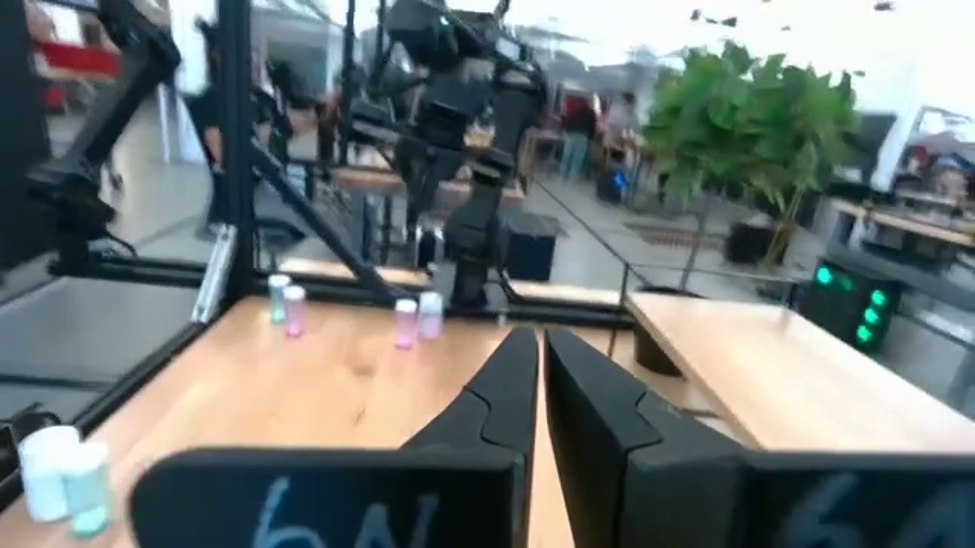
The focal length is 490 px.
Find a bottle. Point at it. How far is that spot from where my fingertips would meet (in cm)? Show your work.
Where the fingertips would meet: pixel (537, 355), depth ≈ 10.9 cm
Bottle: pixel (431, 302), depth ≈ 69.7 cm
Ahead = object depth − fingertip depth = 69.7 − 10.9 = 58.8 cm
Right of the fingertips ≈ -9.2 cm
Down from the fingertips ≈ 2.4 cm
Straight-line distance = √(ahead² + right² + down²) = √(58.8² + (-9.2)² + 2.4²) = 59.6 cm
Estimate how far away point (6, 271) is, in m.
3.15
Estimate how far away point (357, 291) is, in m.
0.82
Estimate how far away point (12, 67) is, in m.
2.73
